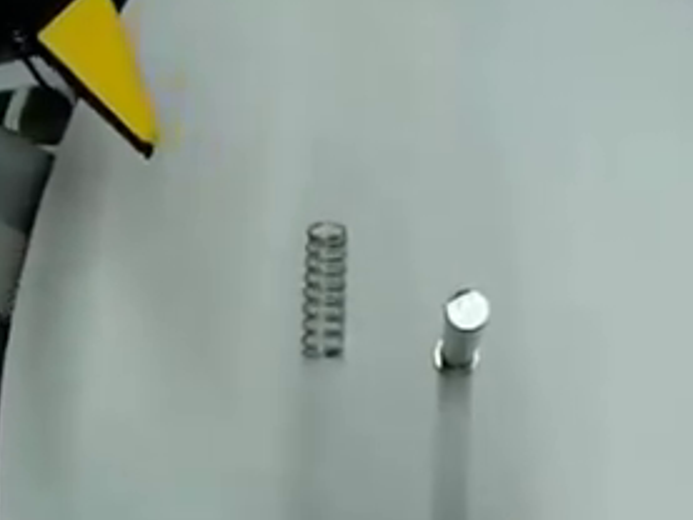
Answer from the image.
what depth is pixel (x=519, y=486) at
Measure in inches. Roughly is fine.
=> Looks like 7 inches.
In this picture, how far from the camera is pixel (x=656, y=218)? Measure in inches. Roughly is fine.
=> Approximately 8 inches.
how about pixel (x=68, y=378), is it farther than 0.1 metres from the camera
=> yep
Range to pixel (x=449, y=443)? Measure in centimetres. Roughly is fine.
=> I'd say 18 centimetres.
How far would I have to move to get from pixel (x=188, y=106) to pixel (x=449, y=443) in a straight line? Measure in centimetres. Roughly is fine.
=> About 21 centimetres.
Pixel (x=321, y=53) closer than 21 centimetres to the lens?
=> nope
